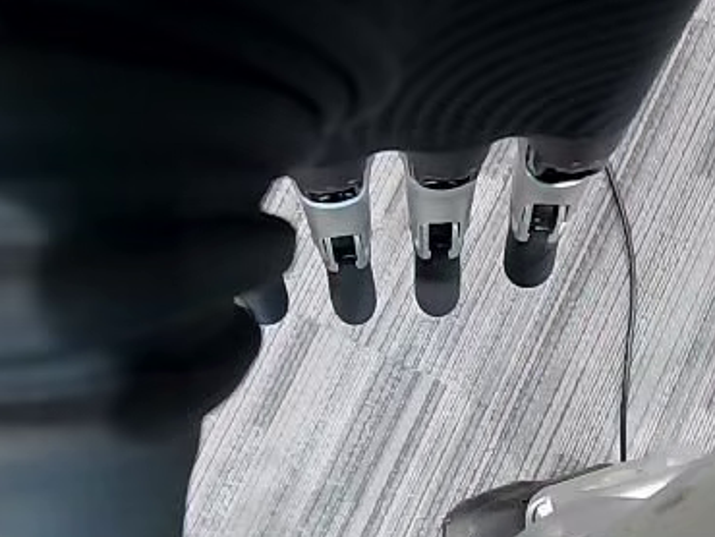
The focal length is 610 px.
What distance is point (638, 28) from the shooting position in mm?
83

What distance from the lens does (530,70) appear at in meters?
0.09

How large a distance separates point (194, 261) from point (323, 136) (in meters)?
0.03

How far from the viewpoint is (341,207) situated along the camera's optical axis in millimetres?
170

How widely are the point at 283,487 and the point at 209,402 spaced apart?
0.60 m

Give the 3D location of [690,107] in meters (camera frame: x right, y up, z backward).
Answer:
(0.353, 0.169, -0.656)

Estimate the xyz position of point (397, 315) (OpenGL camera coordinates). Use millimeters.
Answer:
(43, -51, -654)

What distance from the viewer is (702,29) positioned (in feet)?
2.21

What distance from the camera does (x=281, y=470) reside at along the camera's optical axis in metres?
0.64

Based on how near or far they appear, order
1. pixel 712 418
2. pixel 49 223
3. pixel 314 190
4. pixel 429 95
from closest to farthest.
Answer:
1. pixel 49 223
2. pixel 429 95
3. pixel 314 190
4. pixel 712 418

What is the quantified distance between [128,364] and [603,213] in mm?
650

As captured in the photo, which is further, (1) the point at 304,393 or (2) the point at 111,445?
(1) the point at 304,393

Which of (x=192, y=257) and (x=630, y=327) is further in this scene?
(x=630, y=327)

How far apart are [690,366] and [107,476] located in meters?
0.64

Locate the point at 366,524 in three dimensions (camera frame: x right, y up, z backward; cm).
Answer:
(0.9, -26.5, -60.5)

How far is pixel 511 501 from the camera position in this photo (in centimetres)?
54.0

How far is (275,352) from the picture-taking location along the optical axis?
0.67 m

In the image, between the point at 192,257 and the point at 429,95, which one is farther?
the point at 429,95

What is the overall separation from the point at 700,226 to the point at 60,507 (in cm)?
68.4

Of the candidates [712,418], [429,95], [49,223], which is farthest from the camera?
[712,418]

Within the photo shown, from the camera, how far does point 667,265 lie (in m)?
0.62

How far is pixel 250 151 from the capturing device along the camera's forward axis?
6.5 cm
